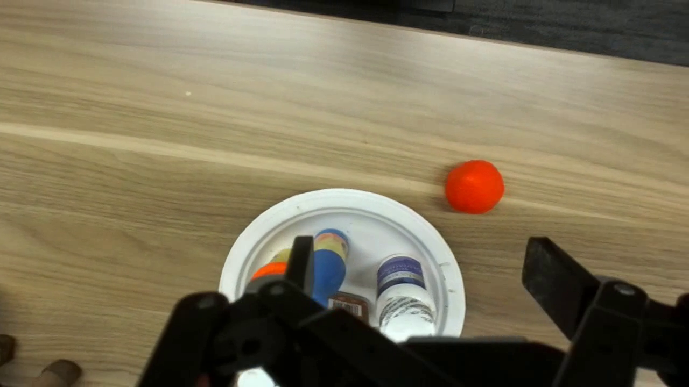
nearer of pixel (631,303) and pixel (201,32) ... Pixel (631,303)
3D distance between pixel (606,207) and pixel (47,239) ... 505 millimeters
pixel (394,361) z-depth ... 79 millimeters
pixel (72,74) depth value ... 331 millimeters
